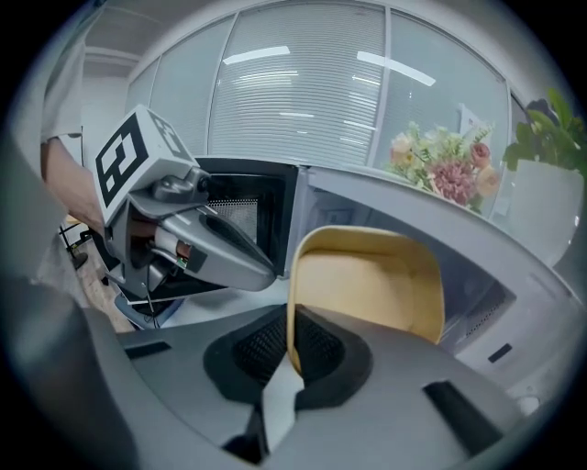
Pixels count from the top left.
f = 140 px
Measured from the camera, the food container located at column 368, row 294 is 5.4 inches away.
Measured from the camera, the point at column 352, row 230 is 5.0 inches away.
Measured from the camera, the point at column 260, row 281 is 4.5 inches away.
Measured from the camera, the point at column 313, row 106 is 23.3 inches away.
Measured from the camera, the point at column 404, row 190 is 3.8 inches away.
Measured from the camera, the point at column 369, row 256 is 5.8 inches away.
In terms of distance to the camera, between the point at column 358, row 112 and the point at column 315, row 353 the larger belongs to the point at column 358, row 112.
